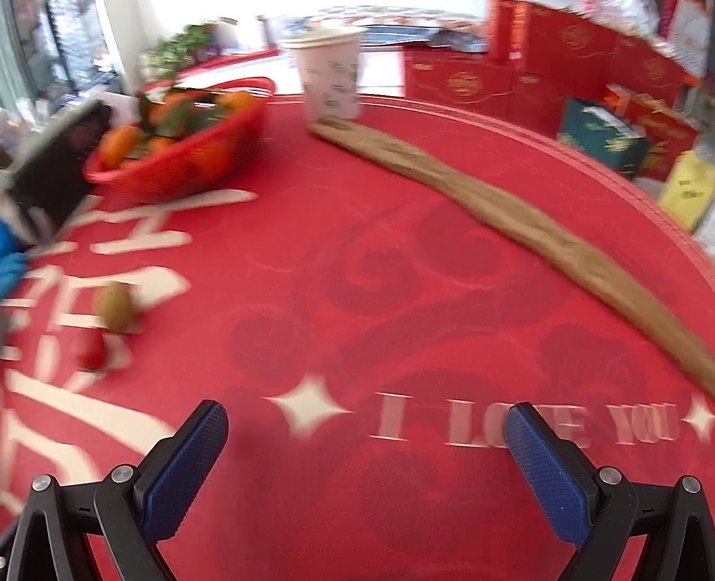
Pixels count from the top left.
The distance from the camera to the red mat near [415, 289] minus the distance to the spot at pixel [276, 525] comes out to 6 centimeters.
Relative to the camera, the spot at pixel [344, 513] sits at a depth of 9 centimeters.
Seen from the camera, the spot at pixel [155, 256] lies at a depth of 18 centimeters.
